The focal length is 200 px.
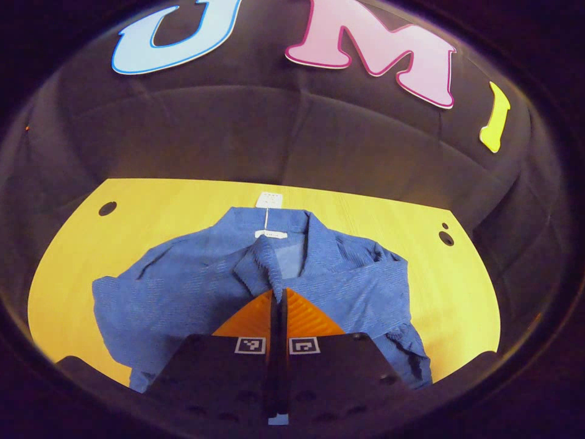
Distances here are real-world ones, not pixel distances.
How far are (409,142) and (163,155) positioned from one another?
0.54 metres

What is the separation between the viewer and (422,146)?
33.3 centimetres

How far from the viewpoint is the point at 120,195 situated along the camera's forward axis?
0.37 meters

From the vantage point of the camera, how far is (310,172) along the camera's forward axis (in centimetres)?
41.2

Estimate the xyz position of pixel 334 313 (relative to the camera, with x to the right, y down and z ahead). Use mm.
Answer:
(51, 122, 198)

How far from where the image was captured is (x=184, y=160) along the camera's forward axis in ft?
1.20

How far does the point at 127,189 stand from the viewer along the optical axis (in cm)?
38.8

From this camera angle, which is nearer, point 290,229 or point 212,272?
point 212,272

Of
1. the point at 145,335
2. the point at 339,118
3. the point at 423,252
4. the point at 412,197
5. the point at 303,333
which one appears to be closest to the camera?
the point at 303,333

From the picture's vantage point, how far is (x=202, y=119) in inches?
11.30

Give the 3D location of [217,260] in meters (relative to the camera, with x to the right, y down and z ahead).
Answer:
(-0.099, 0.062, 0.242)

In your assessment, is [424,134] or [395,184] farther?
[395,184]

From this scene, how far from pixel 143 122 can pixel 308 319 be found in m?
0.46

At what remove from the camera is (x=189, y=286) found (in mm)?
203

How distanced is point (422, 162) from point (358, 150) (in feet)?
0.56

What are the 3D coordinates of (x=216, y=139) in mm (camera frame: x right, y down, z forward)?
(-145, -179, 329)

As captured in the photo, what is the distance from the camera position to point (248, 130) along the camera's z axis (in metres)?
0.32

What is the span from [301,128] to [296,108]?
0.05m

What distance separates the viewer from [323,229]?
322mm

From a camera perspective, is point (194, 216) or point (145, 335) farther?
point (194, 216)

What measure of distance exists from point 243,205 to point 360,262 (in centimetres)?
25.8

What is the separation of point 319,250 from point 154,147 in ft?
1.36

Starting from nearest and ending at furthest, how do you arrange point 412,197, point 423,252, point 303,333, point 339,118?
1. point 303,333
2. point 339,118
3. point 423,252
4. point 412,197
